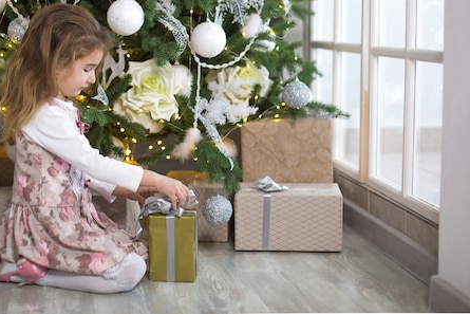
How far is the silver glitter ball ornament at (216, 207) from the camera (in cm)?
330.1
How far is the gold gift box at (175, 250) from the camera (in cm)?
303.9
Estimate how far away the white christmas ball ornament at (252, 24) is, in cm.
362.7
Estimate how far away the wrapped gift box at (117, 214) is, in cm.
350.2
